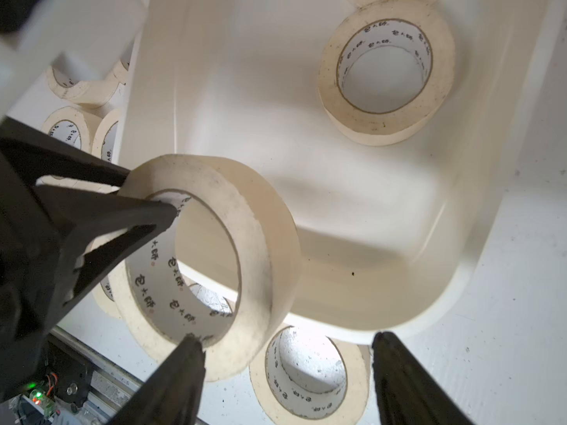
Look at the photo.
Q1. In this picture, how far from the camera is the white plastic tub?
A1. From the viewpoint of this photo, the white plastic tub is 258mm away.

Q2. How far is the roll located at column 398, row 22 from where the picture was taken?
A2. The estimated depth of the roll located at column 398, row 22 from the camera is 235mm.

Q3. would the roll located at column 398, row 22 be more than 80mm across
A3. Yes.

